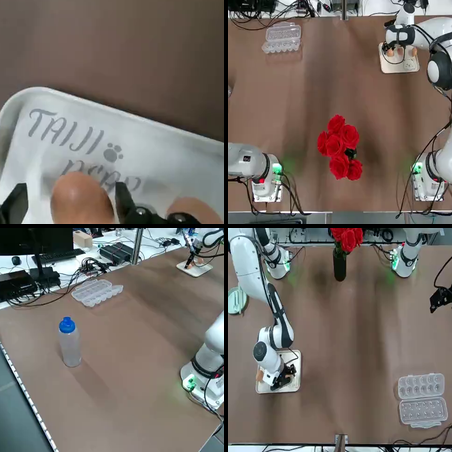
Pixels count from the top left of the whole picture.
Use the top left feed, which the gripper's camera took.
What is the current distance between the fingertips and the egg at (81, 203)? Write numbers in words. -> three centimetres
